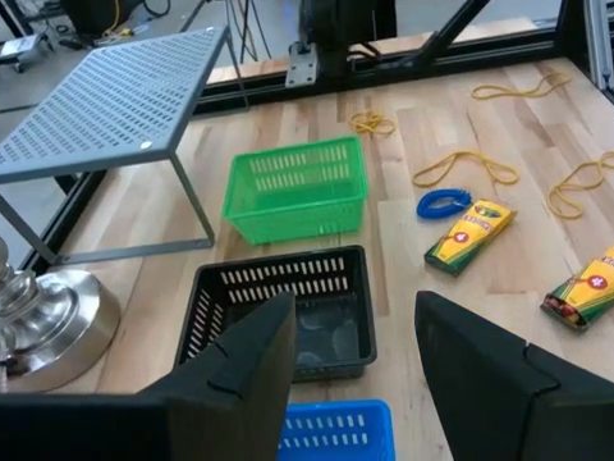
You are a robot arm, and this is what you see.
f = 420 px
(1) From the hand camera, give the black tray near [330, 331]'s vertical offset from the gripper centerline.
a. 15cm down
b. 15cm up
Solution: a
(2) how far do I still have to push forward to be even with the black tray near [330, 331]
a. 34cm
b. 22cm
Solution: b
